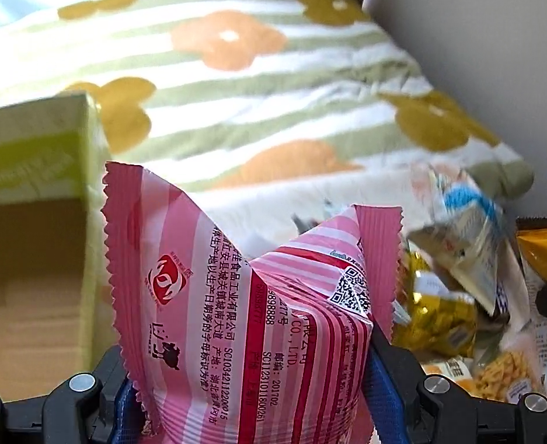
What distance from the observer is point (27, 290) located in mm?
276

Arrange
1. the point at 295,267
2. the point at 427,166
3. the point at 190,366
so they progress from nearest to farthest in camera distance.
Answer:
the point at 190,366 < the point at 295,267 < the point at 427,166

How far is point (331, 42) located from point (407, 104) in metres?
0.31

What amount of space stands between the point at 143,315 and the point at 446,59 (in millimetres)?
1145

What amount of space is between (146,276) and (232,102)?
2.265ft

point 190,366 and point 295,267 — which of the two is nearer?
point 190,366

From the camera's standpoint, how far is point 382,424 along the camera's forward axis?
7.7 centimetres

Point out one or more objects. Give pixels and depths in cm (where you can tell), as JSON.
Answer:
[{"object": "loose packets", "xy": [454, 286]}, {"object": "pink striped packet", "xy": [250, 368], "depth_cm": 7.4}]

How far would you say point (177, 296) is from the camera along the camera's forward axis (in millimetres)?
75

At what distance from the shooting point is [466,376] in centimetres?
22.9

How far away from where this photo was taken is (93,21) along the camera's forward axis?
0.81m

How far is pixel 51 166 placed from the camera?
0.978 feet

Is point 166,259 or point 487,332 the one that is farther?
point 487,332

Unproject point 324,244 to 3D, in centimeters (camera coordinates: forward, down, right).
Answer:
(12.1, 0.8, 1.7)

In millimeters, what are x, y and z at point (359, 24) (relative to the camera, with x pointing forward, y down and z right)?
(932, -582, 258)

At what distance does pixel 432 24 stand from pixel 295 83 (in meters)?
0.58

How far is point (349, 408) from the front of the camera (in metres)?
0.09

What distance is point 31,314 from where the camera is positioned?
0.870ft
